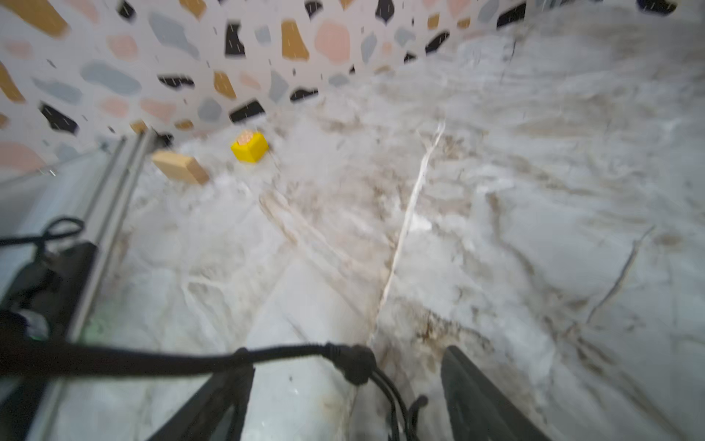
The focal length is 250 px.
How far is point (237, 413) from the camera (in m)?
0.083
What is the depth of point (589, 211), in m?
0.181
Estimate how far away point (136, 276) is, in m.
0.219
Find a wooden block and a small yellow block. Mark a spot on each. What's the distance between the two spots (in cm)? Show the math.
Wooden block: pixel (177, 166), depth ≈ 26.9 cm
Small yellow block: pixel (250, 146), depth ≈ 27.9 cm
Offset in the image plane ≈ 7.9 cm
Depth offset = 27.9 - 26.9 = 1.0 cm
Total distance = √(offset in the image plane² + depth offset²) = √(7.9² + 1.0²) = 8.0 cm
